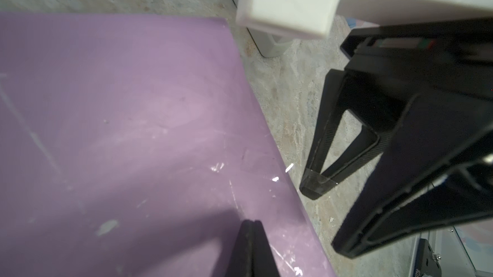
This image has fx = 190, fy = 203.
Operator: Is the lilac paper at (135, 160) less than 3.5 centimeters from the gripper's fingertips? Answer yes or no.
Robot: No.
